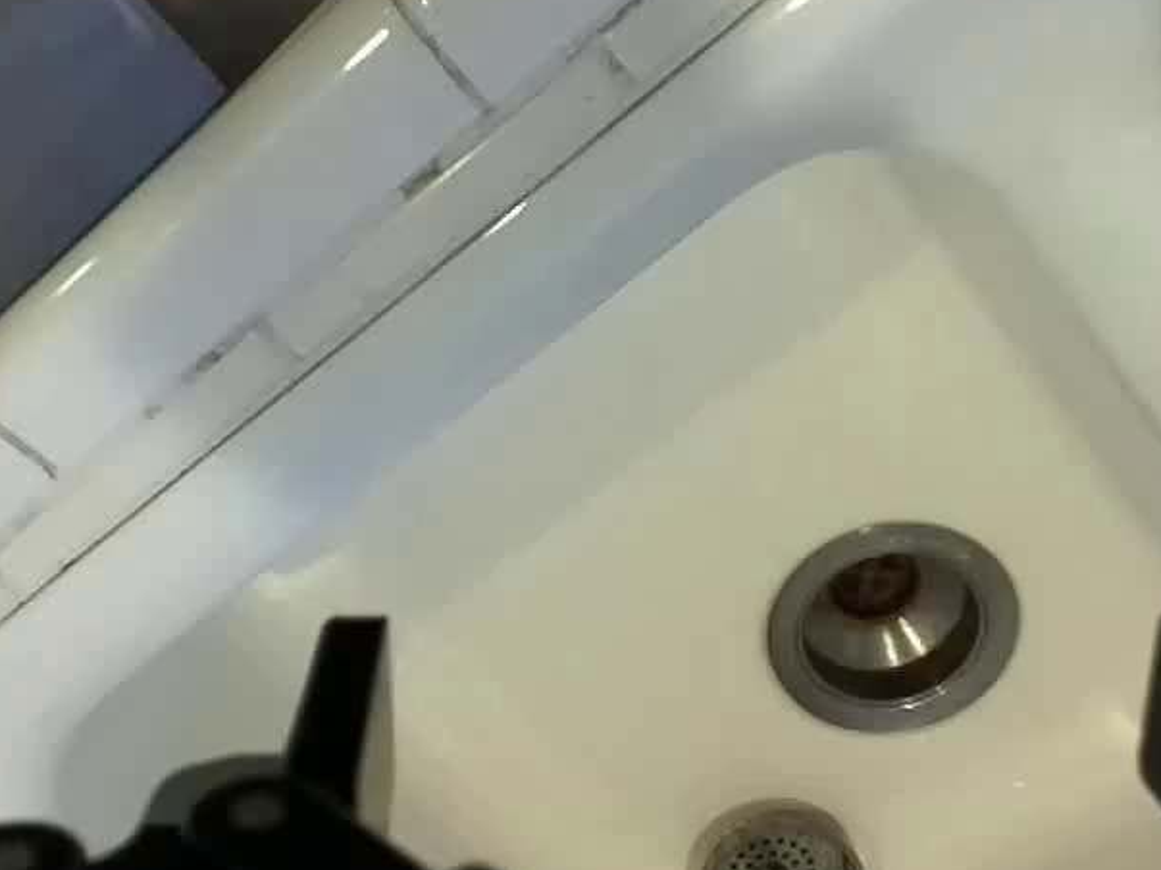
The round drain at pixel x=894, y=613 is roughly 4.5 inches across.
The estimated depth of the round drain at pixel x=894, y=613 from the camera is 25.6 inches.
